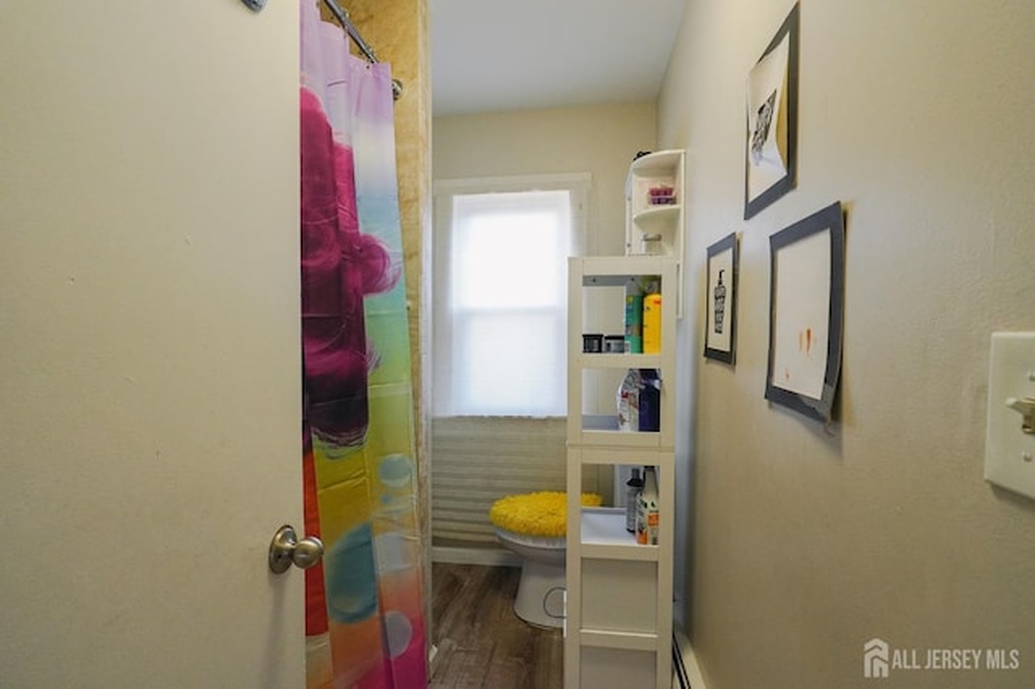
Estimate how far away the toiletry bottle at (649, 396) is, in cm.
128.5
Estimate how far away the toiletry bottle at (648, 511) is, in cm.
126.4
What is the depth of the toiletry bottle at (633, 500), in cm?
135.0
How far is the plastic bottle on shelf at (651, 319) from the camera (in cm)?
125.7
